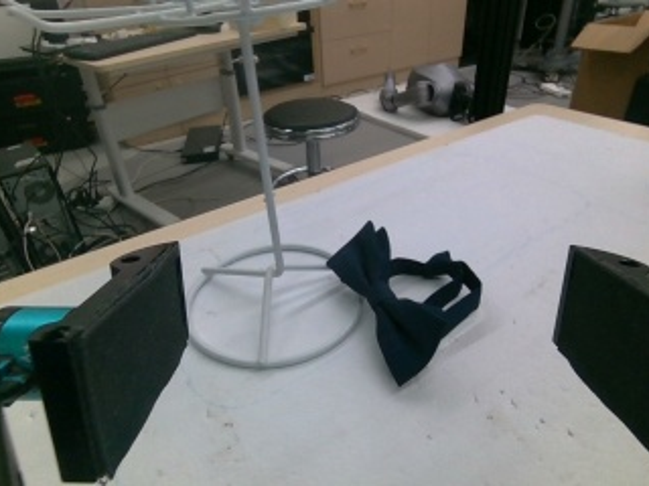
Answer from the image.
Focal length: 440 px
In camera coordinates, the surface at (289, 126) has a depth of 135.1 cm.
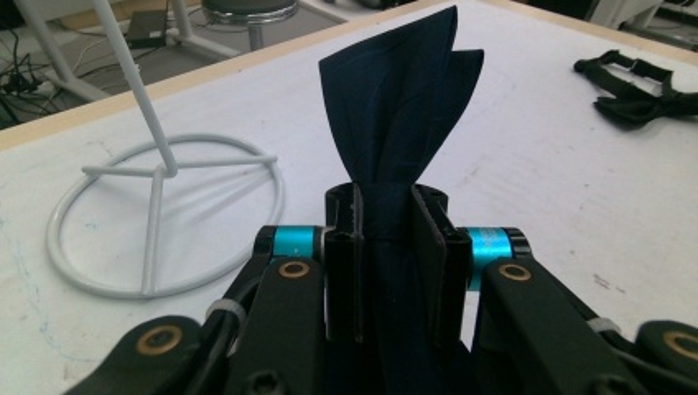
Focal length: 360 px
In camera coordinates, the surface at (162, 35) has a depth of 184.0 cm.
